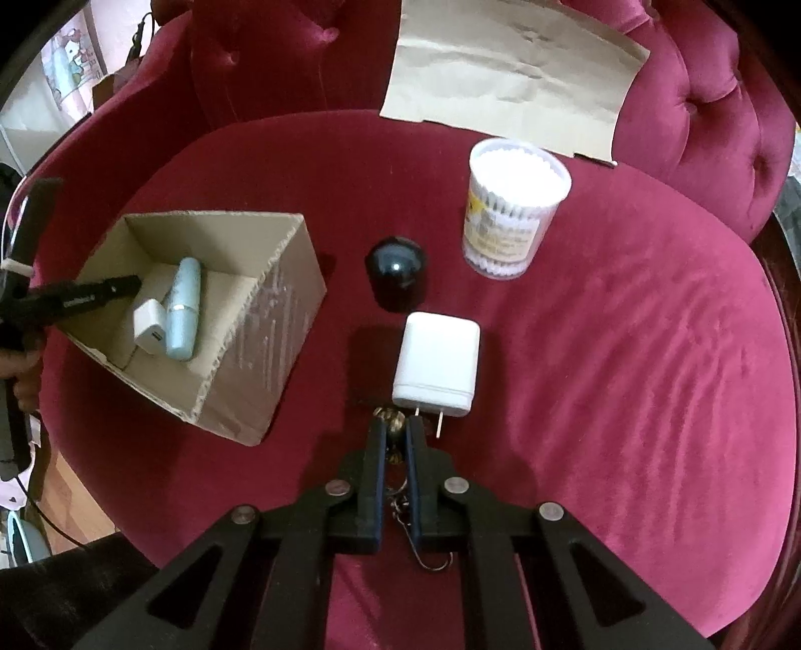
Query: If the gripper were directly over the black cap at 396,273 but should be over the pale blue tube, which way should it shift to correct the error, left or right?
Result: left
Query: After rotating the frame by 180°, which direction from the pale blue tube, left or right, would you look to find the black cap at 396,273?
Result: left
